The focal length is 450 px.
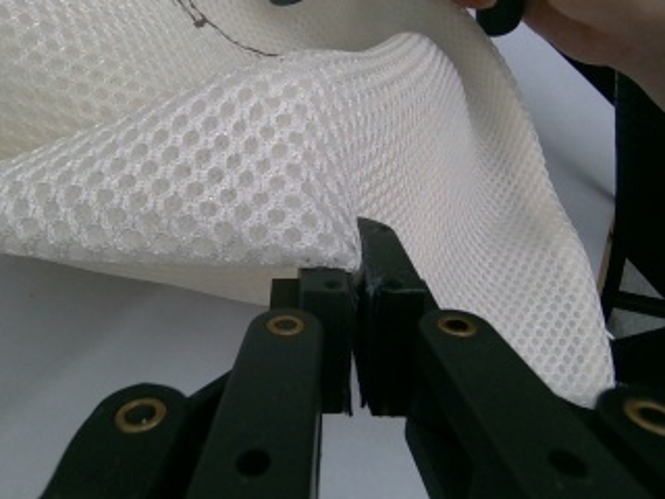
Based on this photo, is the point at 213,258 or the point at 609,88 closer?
the point at 213,258

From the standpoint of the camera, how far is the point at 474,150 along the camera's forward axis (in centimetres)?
23.5

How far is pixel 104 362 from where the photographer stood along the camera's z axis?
0.14m

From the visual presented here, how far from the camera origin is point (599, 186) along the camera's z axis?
0.34m

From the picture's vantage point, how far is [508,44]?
0.36 meters

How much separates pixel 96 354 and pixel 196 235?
0.253 feet

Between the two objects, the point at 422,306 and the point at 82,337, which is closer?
the point at 422,306

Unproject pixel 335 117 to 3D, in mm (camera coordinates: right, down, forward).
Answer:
(1, -38, 129)

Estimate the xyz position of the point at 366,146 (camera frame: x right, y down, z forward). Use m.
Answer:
(0.011, -0.034, 0.150)

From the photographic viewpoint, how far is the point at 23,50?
0.386 ft

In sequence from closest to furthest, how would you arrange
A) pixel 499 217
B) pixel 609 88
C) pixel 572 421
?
1. pixel 572 421
2. pixel 499 217
3. pixel 609 88

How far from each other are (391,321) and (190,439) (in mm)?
41

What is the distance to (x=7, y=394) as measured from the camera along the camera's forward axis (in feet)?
0.41

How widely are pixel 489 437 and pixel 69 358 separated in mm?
132

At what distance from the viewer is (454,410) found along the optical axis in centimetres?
6.3

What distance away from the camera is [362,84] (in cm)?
15.3

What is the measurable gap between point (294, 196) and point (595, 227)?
286 mm
